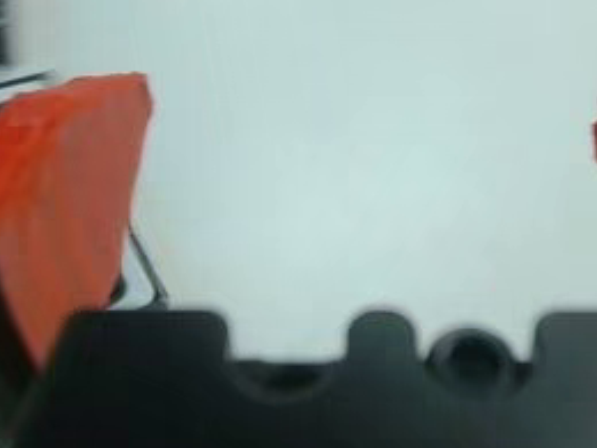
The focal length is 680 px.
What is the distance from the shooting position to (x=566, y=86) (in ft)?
1.217

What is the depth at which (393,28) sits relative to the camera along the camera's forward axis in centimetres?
35.8

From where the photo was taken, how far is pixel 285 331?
26.6cm

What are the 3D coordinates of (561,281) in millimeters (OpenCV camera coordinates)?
(120, 27, 308)

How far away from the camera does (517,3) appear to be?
39.4cm

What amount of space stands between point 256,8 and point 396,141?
99 mm

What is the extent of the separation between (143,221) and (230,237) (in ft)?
0.111

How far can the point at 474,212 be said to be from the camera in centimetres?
31.4

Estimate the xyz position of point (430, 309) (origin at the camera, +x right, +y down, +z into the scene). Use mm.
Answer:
(55, 35, 285)

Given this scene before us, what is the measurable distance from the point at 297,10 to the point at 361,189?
10.7cm

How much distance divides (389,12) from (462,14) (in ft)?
0.154

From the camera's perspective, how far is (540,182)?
0.332m

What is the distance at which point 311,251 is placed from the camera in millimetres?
285

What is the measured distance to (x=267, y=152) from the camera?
0.302m

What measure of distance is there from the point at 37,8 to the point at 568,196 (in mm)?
264

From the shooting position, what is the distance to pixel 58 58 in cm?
29.8

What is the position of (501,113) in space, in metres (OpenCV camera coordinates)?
(0.107, -0.058, 0.348)
